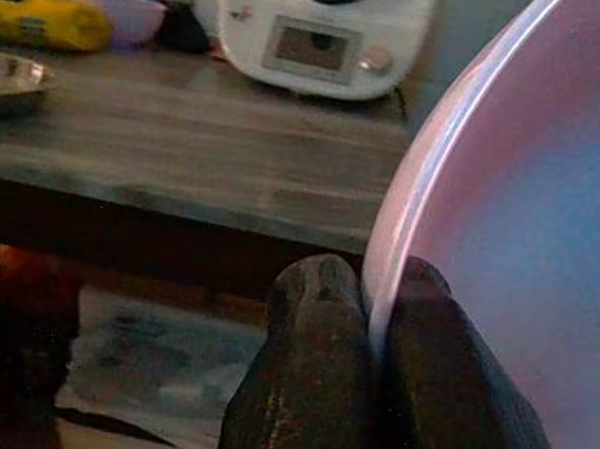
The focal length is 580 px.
If I'm looking through this camera, how far away is pixel column 201, row 300?
a: 163.5 inches
b: 103.4 inches
c: 41.3 inches
d: 65.3 inches
c
If I'm looking through this camera, how far away is the lilac plate near column 582, row 271?
a: 2.6 inches
b: 1.5 inches
c: 4.6 inches
c
If I'm looking through this camera, how far away is pixel column 376, row 313?
a: 4.9 inches
b: 1.8 inches
c: 3.0 inches
d: 7.9 inches
c
If I'm looking through this camera, how far away is pixel column 243, row 3?
a: 53.7 inches
b: 91.9 inches
c: 31.4 inches
c
If I'm looking through this camera, how far away is pixel column 78, row 317?
a: 42.0 inches
b: 22.9 inches
a
If I'm looking through this camera, how far away is pixel column 96, row 303?
a: 14.8 inches
b: 40.3 inches
c: 24.4 inches
b
Camera distance of pixel column 391, row 297?
a: 6.5 inches
b: 3.0 inches
c: 14.2 inches
b
